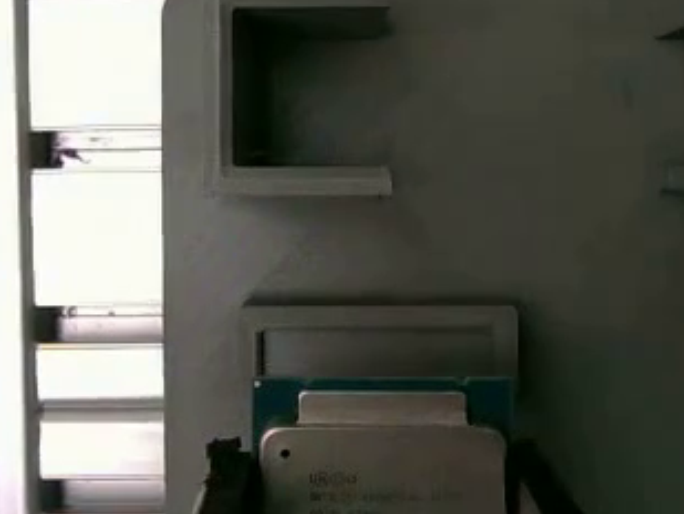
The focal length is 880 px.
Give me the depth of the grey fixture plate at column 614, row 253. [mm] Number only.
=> 193
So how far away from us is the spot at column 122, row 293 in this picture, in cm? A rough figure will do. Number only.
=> 20
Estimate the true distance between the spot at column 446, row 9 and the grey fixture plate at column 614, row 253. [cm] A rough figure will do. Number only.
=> 6
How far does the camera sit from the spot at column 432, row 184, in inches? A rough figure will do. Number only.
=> 8
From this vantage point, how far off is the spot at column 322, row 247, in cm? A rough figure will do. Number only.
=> 19
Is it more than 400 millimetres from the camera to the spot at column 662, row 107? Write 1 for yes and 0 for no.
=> 0
